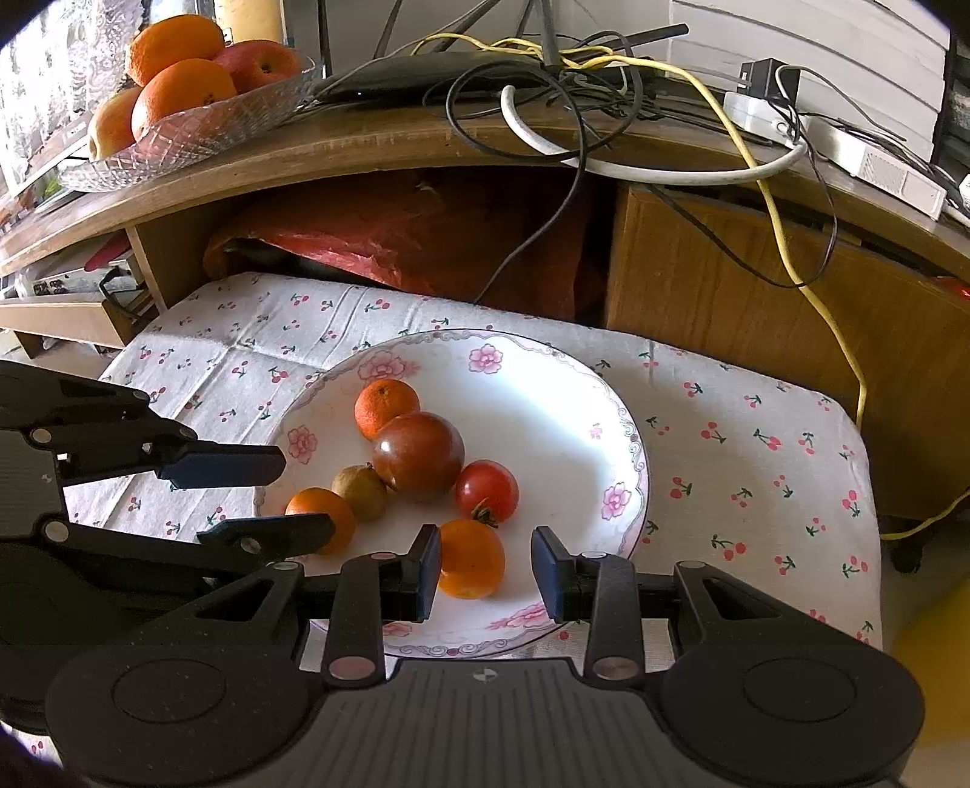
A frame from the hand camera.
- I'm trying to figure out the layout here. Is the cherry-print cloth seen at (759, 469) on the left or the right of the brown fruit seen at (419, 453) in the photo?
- Right
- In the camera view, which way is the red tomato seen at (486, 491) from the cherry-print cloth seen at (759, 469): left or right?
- Left
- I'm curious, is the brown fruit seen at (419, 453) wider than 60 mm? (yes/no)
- No
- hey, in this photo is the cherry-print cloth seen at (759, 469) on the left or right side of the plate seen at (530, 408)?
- Right
